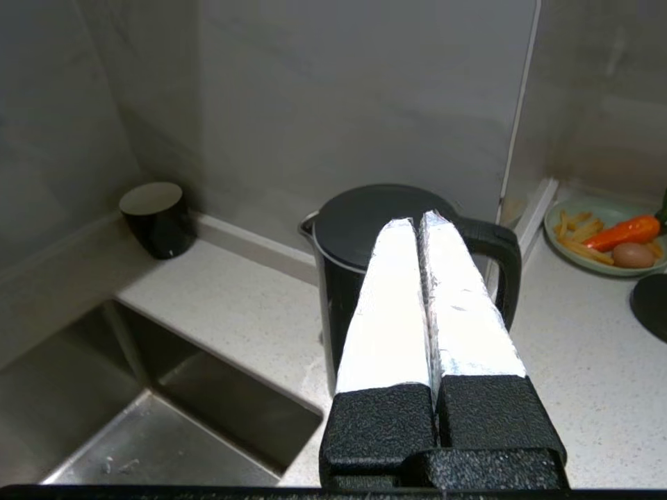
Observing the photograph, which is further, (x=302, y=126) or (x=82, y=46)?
(x=82, y=46)

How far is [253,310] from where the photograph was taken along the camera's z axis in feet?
2.105

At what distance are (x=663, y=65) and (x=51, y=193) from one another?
0.913 meters

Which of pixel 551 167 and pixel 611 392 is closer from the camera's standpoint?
pixel 611 392

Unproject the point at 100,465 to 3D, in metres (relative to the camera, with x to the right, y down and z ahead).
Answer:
(-0.351, 0.327, 0.706)

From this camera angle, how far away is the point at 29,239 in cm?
68.6

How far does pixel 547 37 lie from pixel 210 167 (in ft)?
1.582

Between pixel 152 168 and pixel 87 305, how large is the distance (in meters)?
0.245

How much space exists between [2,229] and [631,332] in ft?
2.811

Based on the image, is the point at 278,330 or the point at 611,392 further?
the point at 278,330

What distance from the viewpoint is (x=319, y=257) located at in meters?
0.395

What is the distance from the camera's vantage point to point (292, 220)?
2.116 ft

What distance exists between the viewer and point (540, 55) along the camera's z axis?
0.372m

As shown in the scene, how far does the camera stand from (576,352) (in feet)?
1.764

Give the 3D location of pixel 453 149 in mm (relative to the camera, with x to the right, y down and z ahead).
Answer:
(118, -99, 435)

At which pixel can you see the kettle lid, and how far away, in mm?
(362, 215), 408 mm

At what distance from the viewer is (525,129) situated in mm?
421

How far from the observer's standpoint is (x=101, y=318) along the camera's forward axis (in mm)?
683
